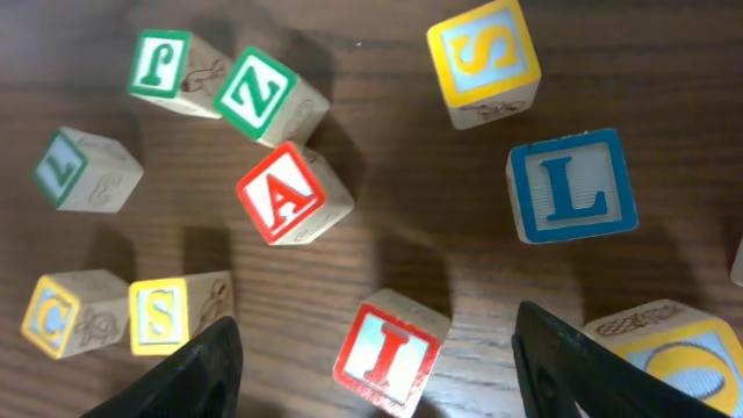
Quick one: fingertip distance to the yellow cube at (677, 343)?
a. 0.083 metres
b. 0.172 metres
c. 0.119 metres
a
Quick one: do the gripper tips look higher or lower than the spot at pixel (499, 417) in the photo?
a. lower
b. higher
b
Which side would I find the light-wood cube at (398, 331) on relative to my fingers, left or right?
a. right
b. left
a
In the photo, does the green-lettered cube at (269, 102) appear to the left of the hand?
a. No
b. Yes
b
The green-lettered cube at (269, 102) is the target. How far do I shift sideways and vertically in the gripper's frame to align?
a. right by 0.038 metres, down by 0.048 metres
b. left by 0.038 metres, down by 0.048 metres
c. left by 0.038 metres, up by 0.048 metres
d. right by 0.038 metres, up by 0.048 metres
c
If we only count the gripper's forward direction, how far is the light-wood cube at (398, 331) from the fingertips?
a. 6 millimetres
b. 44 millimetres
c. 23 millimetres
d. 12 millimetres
c
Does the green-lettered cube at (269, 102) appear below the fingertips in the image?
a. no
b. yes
a
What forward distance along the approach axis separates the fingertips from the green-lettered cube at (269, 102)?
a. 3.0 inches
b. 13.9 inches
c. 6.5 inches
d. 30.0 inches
a
